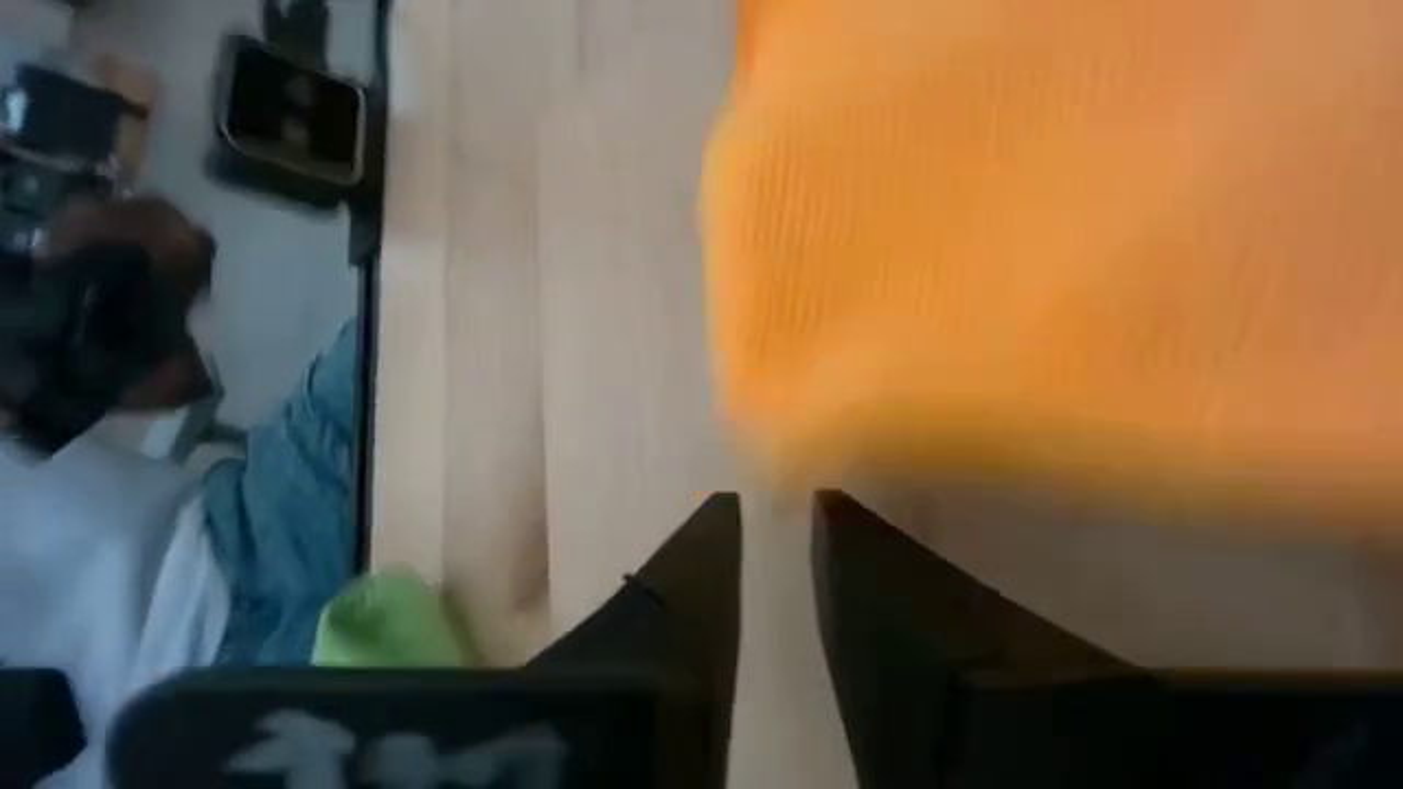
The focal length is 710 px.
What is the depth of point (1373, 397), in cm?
7.5
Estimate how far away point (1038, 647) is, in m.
0.06
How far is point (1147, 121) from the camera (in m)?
0.09
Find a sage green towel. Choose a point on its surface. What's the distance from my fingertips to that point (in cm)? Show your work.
Where the fingertips would meet: pixel (775, 517), depth ≈ 10.9 cm
Sage green towel: pixel (386, 627), depth ≈ 17.1 cm
Ahead = object depth − fingertip depth = 17.1 − 10.9 = 6.2 cm
Right of the fingertips ≈ -8.8 cm
Down from the fingertips ≈ 3.8 cm
Straight-line distance = √(ahead² + right² + down²) = √(6.2² + (-8.8)² + 3.8²) = 11.4 cm
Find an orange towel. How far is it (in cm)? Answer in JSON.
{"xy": [1055, 198], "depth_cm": 9.5}
